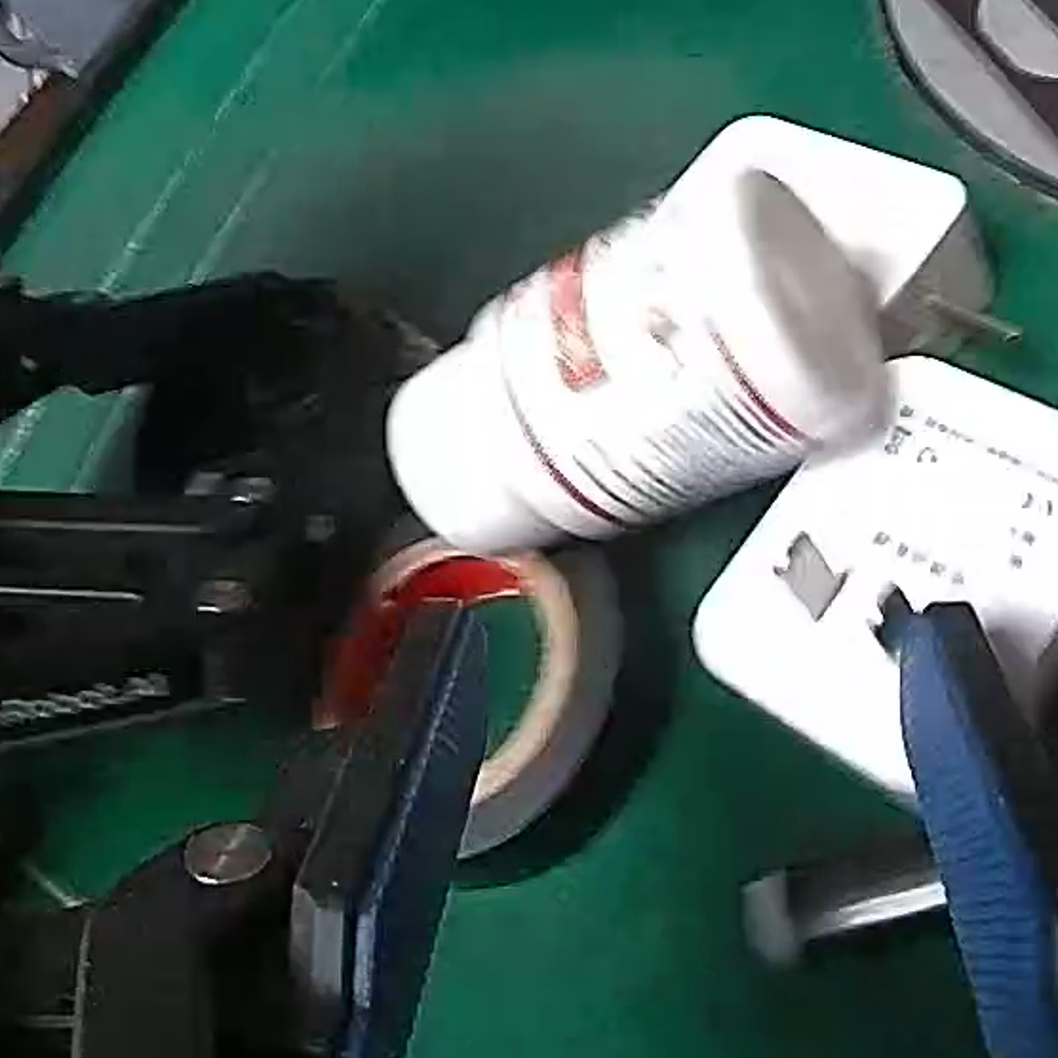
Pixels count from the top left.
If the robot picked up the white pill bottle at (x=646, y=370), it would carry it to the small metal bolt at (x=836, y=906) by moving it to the right in the frame.
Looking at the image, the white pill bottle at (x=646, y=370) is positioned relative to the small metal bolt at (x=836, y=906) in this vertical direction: up.
